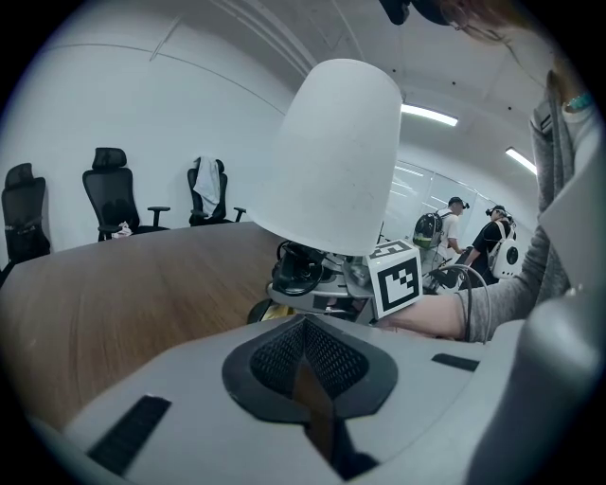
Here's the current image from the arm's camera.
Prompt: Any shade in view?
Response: Yes.

